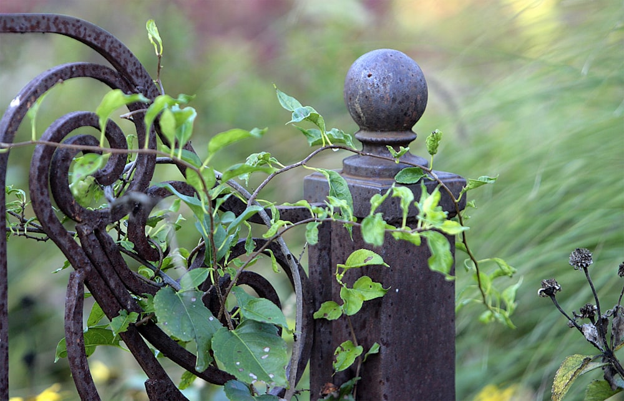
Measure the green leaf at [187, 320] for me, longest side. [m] approx. 0.059 meters
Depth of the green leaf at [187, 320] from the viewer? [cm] approx. 61.1 centimeters
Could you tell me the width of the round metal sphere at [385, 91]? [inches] approx. 2.6 inches
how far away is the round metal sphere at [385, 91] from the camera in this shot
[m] approx. 0.693 meters
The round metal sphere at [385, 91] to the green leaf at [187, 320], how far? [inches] approx. 9.1 inches
